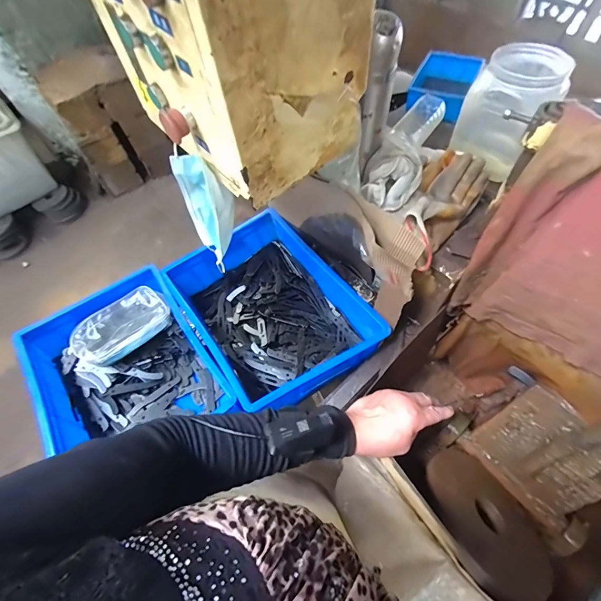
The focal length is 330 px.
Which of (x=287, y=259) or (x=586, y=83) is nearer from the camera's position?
(x=287, y=259)

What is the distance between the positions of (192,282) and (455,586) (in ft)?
2.37

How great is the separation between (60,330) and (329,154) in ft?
2.12

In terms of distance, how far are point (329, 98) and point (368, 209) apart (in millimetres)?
174

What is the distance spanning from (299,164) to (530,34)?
2.34 meters

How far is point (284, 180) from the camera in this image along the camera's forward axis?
0.43m

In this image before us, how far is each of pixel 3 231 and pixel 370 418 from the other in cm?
201.4

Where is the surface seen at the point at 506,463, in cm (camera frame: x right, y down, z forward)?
(32.2, 25.4, 52.2)

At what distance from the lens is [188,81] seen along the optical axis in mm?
358

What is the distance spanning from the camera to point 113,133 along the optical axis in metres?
1.68

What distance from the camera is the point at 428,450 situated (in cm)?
58.9

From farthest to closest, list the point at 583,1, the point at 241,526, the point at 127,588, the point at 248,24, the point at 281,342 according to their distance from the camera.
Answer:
the point at 583,1 > the point at 281,342 > the point at 248,24 > the point at 241,526 > the point at 127,588

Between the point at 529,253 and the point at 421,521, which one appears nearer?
the point at 529,253

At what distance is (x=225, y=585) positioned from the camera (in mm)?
196

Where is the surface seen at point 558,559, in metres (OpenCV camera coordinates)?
(0.376, 0.378, 0.487)

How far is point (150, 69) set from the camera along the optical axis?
0.41m

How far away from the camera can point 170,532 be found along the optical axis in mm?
224

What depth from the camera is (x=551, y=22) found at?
1.77 meters

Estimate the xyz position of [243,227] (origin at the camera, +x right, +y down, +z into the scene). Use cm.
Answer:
(-13.1, -16.9, 77.1)

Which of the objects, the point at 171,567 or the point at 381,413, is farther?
the point at 381,413

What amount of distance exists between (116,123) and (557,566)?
7.063 ft

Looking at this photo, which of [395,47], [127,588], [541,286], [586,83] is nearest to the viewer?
[127,588]

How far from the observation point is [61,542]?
18.0 cm
